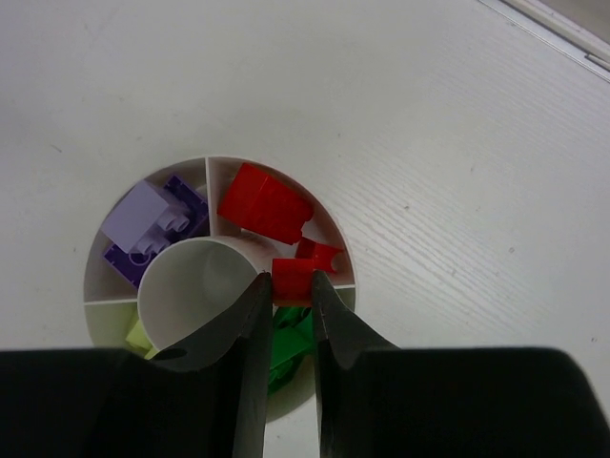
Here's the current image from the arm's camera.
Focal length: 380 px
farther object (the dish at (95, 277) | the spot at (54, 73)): the spot at (54, 73)
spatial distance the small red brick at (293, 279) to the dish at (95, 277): 12.5cm
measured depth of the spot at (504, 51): 28.3cm
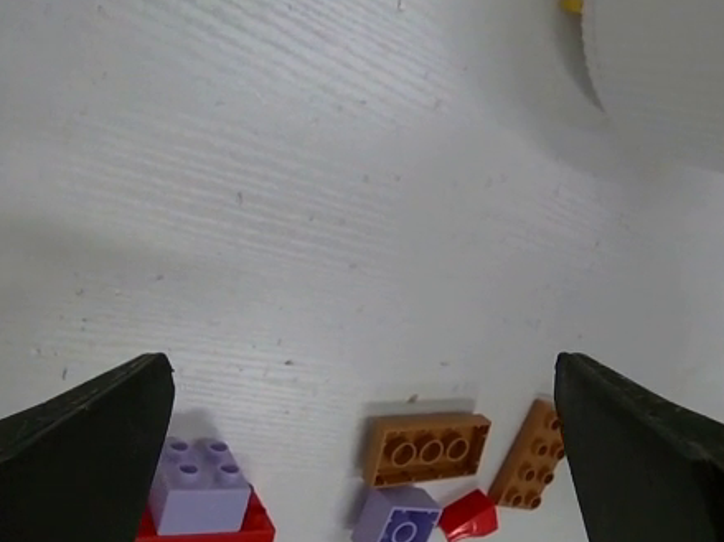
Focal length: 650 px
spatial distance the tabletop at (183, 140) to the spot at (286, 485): 15.7cm
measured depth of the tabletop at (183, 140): 22.3cm
